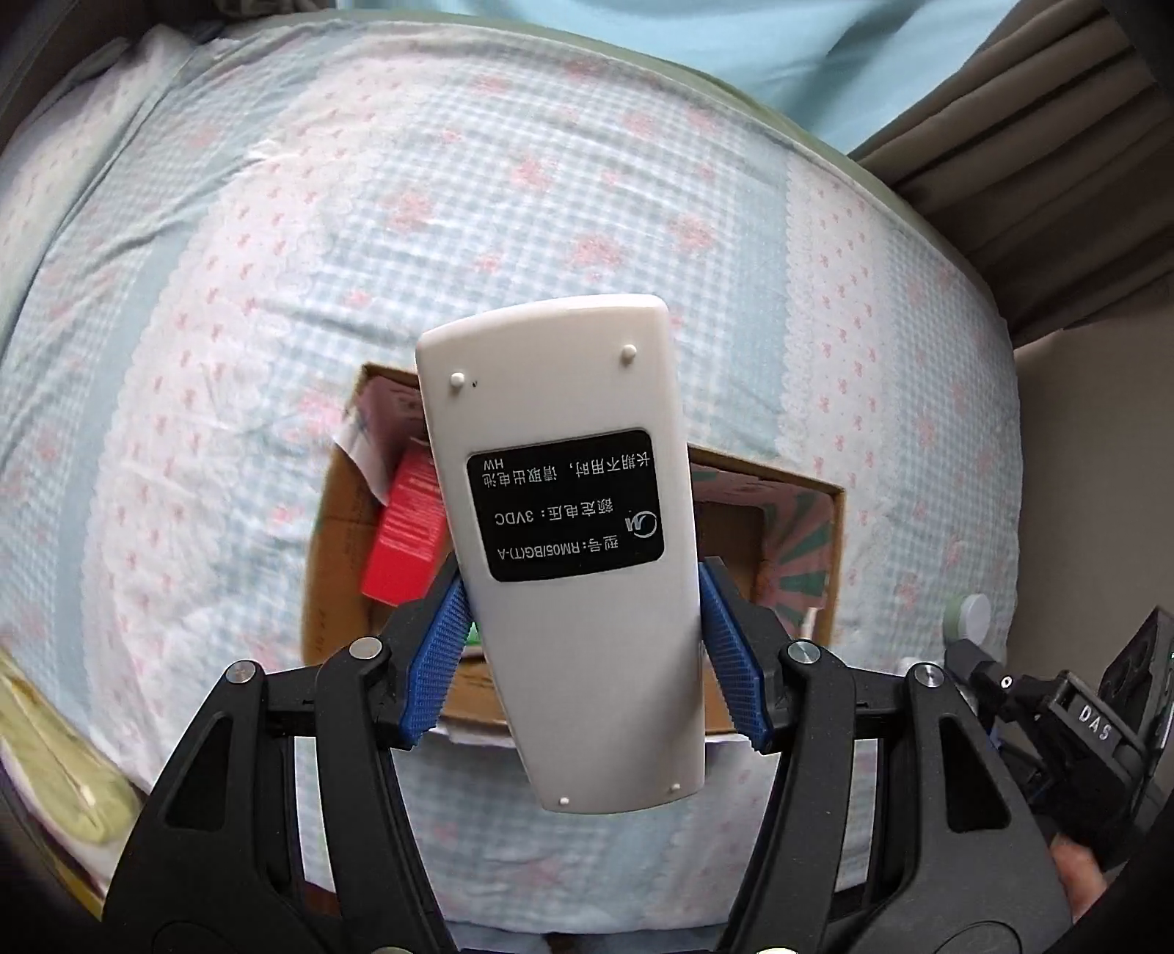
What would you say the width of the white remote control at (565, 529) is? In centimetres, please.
About 5.3 cm.
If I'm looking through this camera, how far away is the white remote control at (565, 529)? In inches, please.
About 3.7 in.
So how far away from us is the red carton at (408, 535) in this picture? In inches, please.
About 9.8 in.
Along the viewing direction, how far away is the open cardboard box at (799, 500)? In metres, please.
About 0.291 m.
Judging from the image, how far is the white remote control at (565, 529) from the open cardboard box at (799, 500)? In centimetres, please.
About 25.1 cm.
